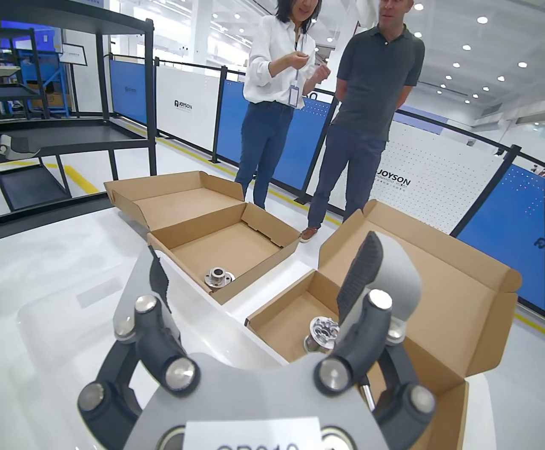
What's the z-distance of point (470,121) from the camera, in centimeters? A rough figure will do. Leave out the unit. 323
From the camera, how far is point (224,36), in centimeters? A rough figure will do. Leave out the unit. 387
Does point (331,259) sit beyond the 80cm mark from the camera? no
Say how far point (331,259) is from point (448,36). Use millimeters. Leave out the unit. 4614
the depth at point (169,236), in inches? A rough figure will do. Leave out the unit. 18
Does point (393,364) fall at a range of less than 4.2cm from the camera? no
